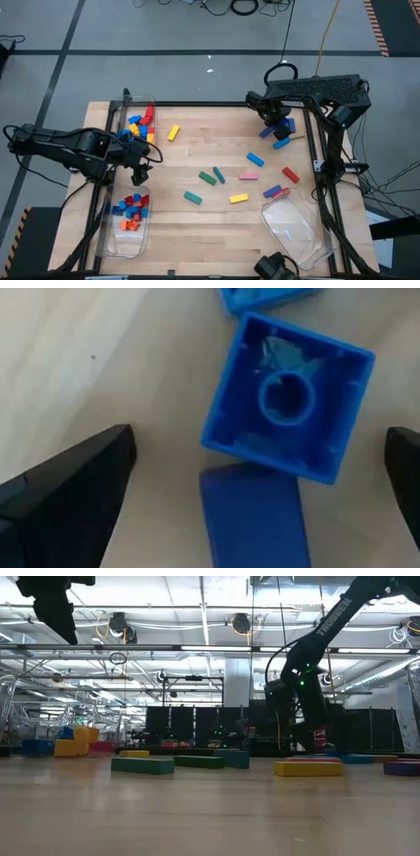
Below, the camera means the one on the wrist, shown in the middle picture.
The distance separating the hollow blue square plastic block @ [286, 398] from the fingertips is 2 centimetres.
